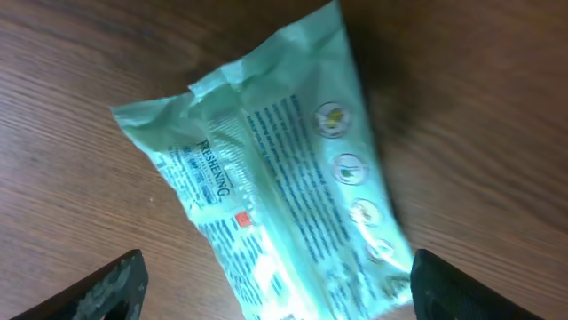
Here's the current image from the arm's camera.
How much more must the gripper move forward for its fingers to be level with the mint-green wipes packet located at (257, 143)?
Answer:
Close to 16 millimetres.
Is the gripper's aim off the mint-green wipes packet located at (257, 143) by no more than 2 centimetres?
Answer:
No
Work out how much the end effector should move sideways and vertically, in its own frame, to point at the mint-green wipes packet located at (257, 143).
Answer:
Go 8 millimetres left and 37 millimetres up.
